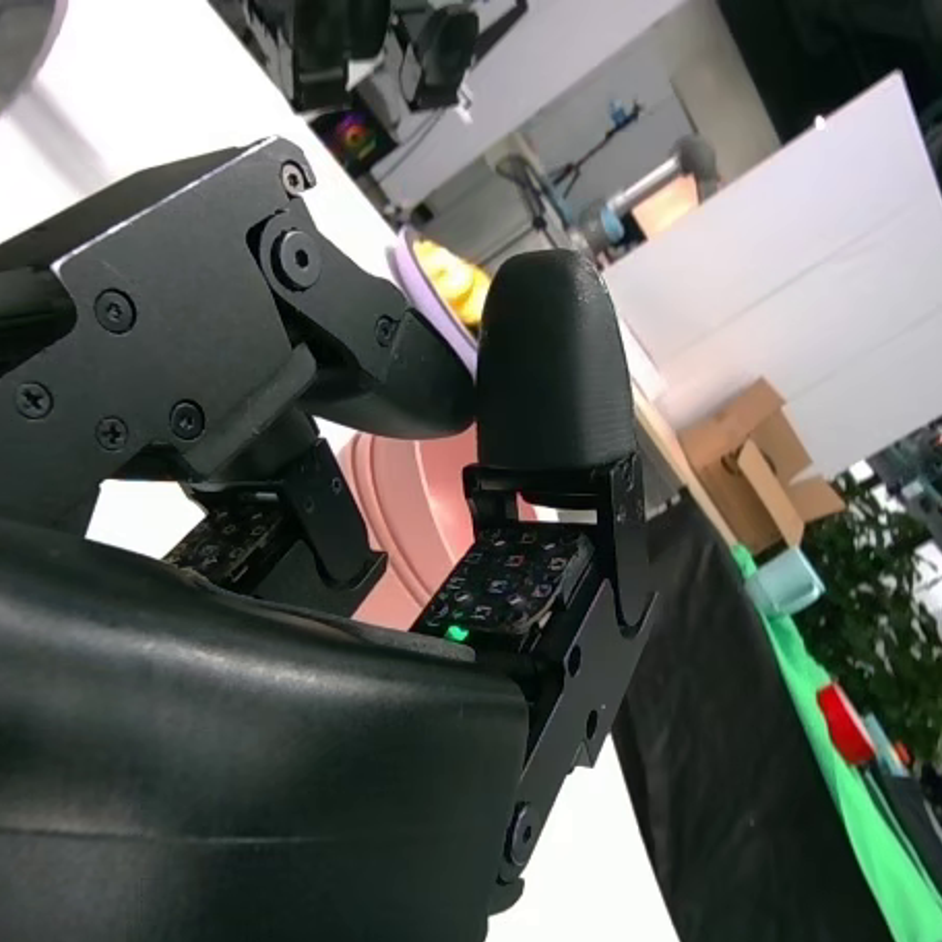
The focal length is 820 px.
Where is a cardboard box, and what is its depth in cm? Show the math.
Position in the image: (748, 453)
Edges: (721, 407), (802, 536)
Size in pixels = sqrt((802 - 721)^2 + (536 - 407)^2) = 152 px
Actual size ≈ 40.8 cm
Depth = focal length * actual size / size in pixels = 820 * 40.8 / 152 = 220.1 cm
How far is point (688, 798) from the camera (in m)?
0.938
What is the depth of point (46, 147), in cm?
36.8
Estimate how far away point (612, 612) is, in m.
0.123
